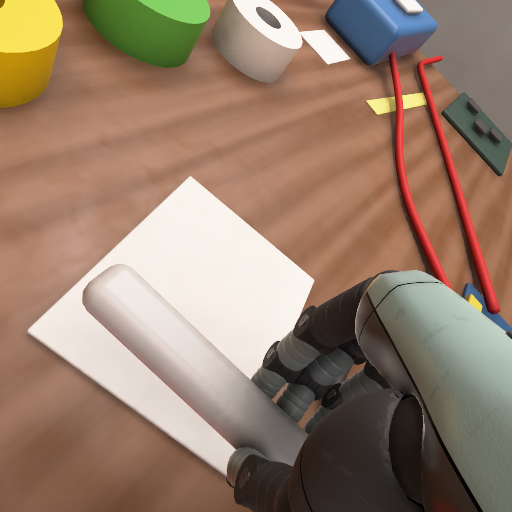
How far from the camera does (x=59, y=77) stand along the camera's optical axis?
32.6 cm

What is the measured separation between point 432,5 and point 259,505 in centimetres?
296.6

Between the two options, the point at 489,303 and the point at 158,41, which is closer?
the point at 158,41

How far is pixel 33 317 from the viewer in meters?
0.23

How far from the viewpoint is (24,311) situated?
22.4 centimetres

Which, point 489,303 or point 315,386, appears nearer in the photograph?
point 315,386

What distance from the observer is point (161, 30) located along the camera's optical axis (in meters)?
0.37

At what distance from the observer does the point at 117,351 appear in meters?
0.24

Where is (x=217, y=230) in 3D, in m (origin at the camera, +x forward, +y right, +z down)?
(0.331, -0.031, -0.020)

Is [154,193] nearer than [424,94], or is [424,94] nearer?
[154,193]

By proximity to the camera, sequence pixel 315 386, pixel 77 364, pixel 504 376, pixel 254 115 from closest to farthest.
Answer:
pixel 504 376
pixel 315 386
pixel 77 364
pixel 254 115

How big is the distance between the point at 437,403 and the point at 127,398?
7.30 inches

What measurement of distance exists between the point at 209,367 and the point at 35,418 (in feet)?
0.32

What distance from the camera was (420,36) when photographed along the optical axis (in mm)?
856

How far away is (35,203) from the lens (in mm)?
260

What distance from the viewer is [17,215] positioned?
0.25 meters

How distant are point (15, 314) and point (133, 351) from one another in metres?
0.09

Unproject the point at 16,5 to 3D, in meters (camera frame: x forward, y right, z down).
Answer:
(0.276, -0.159, -0.166)

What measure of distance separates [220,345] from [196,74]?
0.30 metres

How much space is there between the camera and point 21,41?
0.26 metres

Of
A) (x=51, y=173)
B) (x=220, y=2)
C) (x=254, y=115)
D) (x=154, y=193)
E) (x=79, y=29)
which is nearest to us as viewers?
(x=51, y=173)

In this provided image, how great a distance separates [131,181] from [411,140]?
0.53 metres

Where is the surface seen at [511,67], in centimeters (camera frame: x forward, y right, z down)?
(237.1, 145.8, -107.5)
